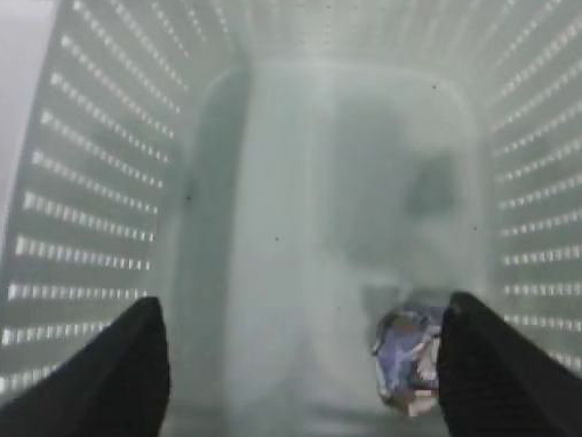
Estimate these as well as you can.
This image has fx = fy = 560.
<question>Estimate the camera's range to point (210,225). Measure in millimetres.</question>
<answer>That's 224 millimeters.</answer>
<question>How far is the paper wad at (409,360) located from point (186,196) in millimetres?</question>
<answer>Best guess: 106 millimeters.</answer>
<question>Is point (120,69) further away from the camera than point (278,348)?</question>
<answer>Nope</answer>
<question>Does the paper wad at (409,360) sit beyond the 130 millimeters mark from the camera?</question>
<answer>Yep</answer>
<question>Need depth of point (169,306) from the camera. Measure in millimetres.</question>
<answer>It's about 219 millimeters away.</answer>
<question>Work out how far point (186,196) is from the camera's viewpoint. Measure in millimetres.</question>
<answer>Around 226 millimeters.</answer>
<question>Give an estimate of the distance between point (278,348) and point (497,331). Measure in millimetres.</question>
<answer>Somewhere around 128 millimeters.</answer>
<question>Which of point (497,331) and point (225,90) is the camera farther from?</question>
<answer>Point (225,90) is further away.</answer>
